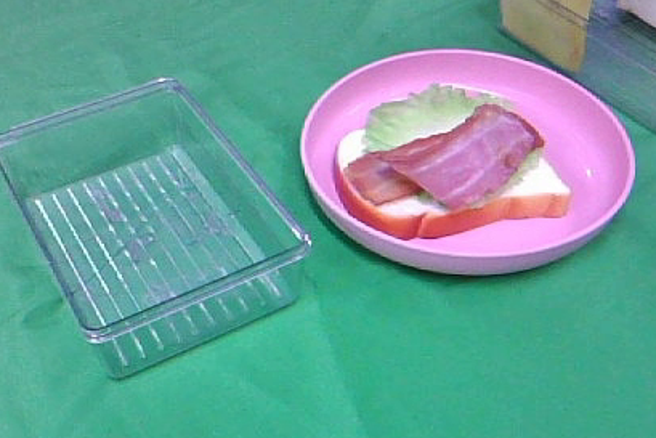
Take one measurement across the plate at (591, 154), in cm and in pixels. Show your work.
Real span ≈ 20.8 cm
Opposite edges: (302, 161), (634, 161)
Span in the image = 634 − 302 = 332 px
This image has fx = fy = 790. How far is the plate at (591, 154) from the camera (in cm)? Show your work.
Depth = focal length × real span ÷ span in the image = 790 × 20.8 ÷ 332 = 49.5 cm
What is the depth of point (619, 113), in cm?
57.9
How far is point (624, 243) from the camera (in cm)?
49.3
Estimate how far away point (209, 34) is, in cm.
66.9
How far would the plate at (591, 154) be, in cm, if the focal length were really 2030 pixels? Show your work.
Depth = focal length × real span ÷ span in the image = 2030 × 20.8 ÷ 332 = 127.2 cm
